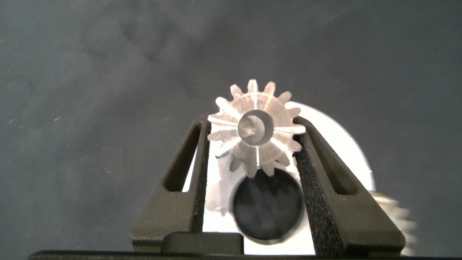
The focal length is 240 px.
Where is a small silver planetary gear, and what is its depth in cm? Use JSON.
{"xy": [253, 146], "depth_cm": 10.1}
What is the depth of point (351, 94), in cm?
15.9
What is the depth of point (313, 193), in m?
0.087
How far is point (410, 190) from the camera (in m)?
0.160
